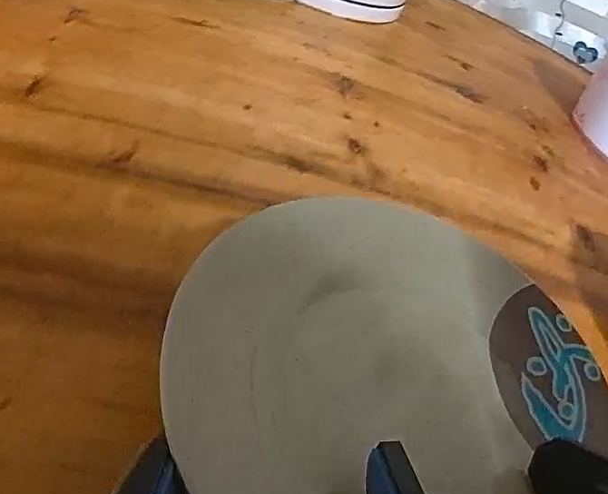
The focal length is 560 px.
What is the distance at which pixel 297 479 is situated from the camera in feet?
0.393

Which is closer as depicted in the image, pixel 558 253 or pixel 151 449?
pixel 151 449

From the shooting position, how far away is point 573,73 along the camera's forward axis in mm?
587

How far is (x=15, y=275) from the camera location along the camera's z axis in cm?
18.8

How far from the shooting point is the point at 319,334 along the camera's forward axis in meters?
0.152

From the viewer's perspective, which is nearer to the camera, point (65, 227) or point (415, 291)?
point (415, 291)

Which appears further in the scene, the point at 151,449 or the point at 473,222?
the point at 473,222

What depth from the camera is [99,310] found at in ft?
0.630

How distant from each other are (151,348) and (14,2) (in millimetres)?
260

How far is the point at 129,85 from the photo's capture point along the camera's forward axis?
0.912 ft

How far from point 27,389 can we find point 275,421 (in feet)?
0.304

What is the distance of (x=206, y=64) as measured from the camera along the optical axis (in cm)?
31.2

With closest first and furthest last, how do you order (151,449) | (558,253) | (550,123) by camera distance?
(151,449), (558,253), (550,123)

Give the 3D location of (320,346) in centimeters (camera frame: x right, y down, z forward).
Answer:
(0.5, 2.7, 15.0)

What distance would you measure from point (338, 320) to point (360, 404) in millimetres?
26

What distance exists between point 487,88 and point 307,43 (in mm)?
164

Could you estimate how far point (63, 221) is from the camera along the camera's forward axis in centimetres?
21.1

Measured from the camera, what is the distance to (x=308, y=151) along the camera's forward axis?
0.291 meters

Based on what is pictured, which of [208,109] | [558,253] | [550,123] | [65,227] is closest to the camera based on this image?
[65,227]

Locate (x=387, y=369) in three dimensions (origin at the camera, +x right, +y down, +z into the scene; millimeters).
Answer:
(24, 34, 155)

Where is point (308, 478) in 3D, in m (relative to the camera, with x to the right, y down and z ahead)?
(0.001, 0.053, 0.122)

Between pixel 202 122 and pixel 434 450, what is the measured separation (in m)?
0.200

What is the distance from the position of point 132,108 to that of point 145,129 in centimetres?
1.8
